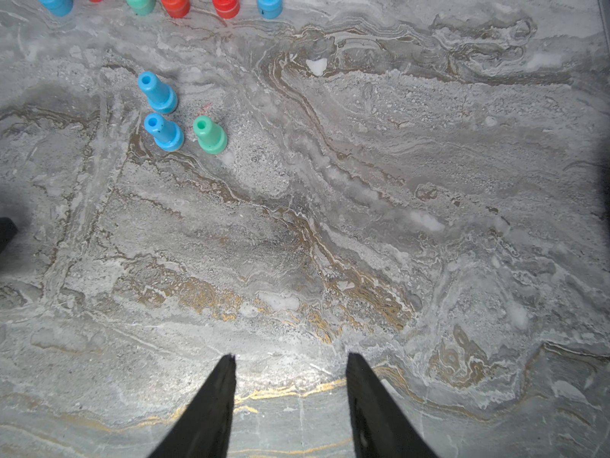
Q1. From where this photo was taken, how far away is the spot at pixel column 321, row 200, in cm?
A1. It's 24.7 cm away.

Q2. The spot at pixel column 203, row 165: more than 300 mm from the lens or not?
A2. no

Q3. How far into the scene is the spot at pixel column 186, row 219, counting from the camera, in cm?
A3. The depth is 24.1 cm.

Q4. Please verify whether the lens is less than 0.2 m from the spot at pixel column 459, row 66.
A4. no

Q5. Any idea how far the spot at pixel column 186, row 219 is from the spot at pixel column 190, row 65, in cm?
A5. Around 14.8 cm, point to point.

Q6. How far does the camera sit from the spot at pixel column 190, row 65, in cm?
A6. 25.4 cm.

